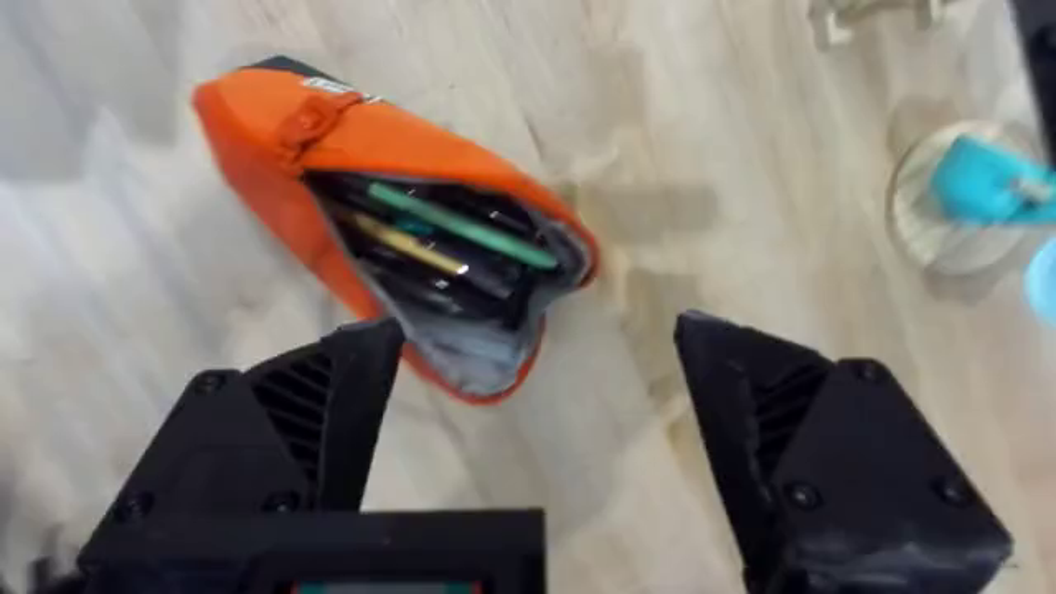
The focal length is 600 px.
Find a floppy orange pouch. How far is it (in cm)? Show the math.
Location: (431, 233)
Opposite edges: (249, 66), (542, 333)
Size in the image = sqrt((542 - 249)^2 + (333 - 66)^2) = 396 px
Real size ≈ 21.7 cm
Distance = focal length * real size / size in the image = 600 * 21.7 / 396 = 32.9 cm
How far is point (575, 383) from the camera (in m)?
0.409
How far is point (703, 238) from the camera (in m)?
0.397
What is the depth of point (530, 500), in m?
0.423
